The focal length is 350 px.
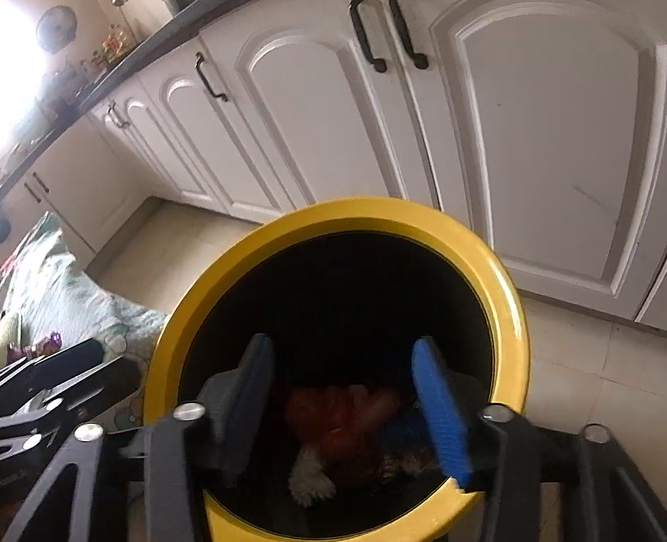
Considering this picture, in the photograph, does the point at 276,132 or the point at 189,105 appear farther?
the point at 189,105

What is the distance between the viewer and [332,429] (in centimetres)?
34.1

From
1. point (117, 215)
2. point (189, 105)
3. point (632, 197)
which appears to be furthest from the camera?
point (117, 215)

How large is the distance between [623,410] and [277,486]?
0.61 metres

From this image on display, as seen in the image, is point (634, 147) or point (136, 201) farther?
point (136, 201)

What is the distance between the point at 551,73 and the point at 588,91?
0.05m

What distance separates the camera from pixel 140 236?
1.61 m

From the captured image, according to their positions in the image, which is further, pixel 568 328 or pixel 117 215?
pixel 117 215

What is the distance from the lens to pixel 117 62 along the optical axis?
947 millimetres

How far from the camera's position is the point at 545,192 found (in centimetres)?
41.6

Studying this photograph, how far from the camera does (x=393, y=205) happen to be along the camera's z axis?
0.27m

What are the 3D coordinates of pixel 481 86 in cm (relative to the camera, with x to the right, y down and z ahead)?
(17.8, -22.2, 35.6)

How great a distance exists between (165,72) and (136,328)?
72.5cm

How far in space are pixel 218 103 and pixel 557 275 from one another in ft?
2.54

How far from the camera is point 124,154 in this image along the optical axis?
139.6cm

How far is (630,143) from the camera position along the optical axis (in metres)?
0.28

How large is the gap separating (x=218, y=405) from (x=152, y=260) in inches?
60.35

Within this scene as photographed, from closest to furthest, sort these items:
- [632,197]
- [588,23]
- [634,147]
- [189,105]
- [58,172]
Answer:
[588,23]
[634,147]
[632,197]
[189,105]
[58,172]

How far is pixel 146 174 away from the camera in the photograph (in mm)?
1409

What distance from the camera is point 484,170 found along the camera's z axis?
0.46 meters

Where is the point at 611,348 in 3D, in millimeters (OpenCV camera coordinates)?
(542, 158, 517)

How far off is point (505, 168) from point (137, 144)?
132.7cm

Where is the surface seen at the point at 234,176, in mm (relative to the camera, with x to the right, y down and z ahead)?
(-278, -264, 934)
